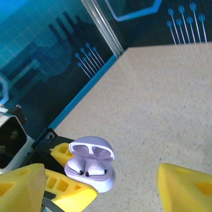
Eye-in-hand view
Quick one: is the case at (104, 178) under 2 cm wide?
no
